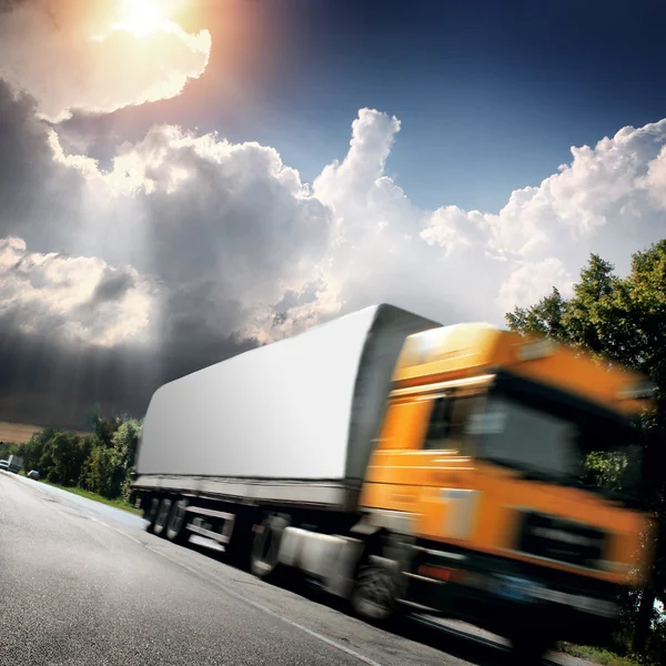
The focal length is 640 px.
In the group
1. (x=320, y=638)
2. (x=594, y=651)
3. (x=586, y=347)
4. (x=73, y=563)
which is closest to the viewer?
(x=320, y=638)

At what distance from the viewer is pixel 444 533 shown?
629cm

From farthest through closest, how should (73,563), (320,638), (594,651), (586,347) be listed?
(586,347) > (594,651) > (73,563) > (320,638)

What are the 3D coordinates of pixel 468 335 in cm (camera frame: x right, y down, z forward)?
(152, 3, 714)

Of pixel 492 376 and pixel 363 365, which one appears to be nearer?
pixel 492 376

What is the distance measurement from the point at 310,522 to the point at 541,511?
418 cm

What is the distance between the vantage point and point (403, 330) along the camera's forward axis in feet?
28.6

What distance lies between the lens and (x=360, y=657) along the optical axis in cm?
547

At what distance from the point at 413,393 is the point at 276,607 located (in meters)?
2.97

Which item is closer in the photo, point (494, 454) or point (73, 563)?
point (494, 454)

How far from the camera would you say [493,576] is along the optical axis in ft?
19.3

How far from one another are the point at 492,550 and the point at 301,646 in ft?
6.29

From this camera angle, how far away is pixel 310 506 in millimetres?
8844

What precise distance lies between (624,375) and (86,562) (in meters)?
6.96

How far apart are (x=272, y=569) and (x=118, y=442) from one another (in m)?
57.9

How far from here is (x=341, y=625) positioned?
7082mm

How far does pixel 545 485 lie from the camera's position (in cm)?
614

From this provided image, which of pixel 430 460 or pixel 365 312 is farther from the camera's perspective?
pixel 365 312

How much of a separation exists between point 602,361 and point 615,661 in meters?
7.49

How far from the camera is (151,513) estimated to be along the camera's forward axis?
18328 millimetres

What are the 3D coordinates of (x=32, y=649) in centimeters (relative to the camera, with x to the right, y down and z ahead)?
(-182, 193, 389)

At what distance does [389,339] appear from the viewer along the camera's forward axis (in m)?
8.59

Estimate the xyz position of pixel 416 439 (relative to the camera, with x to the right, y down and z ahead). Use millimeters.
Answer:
(944, 1194, 7207)
